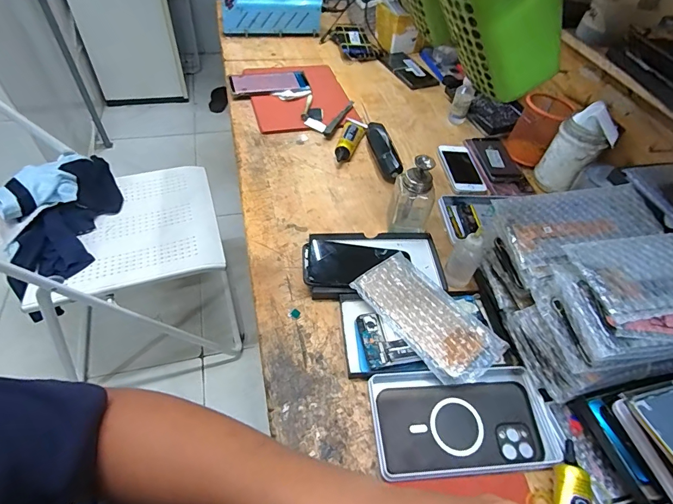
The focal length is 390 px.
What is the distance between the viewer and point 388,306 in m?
0.459

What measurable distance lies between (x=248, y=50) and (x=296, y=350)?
2.545ft

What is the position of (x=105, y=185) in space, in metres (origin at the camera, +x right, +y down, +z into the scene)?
(-0.561, -0.162, 0.941)

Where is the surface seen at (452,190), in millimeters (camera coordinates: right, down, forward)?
(191, -102, 639)

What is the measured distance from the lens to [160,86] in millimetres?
2008

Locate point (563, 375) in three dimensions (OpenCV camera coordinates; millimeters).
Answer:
(219, 119, 375)

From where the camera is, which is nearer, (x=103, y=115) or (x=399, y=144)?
(x=399, y=144)

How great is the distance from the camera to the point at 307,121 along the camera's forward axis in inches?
28.81

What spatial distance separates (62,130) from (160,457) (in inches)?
81.39

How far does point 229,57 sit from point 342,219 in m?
0.567

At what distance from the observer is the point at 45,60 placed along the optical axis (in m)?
1.552

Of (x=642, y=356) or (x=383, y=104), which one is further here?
(x=383, y=104)

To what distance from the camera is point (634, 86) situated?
1.638 feet

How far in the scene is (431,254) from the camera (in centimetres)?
55.3

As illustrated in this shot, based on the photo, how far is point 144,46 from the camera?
6.141ft

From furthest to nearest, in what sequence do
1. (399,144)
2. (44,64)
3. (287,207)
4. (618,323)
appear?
1. (44,64)
2. (399,144)
3. (287,207)
4. (618,323)

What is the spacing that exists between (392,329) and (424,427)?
10.8cm

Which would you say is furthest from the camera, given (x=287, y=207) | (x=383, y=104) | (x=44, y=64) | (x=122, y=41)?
(x=122, y=41)

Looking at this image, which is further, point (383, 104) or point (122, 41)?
point (122, 41)

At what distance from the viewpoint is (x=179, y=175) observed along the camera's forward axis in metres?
1.040

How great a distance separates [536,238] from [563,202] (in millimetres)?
65

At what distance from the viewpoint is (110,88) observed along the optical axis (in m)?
1.951

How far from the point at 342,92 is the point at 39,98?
163.9cm
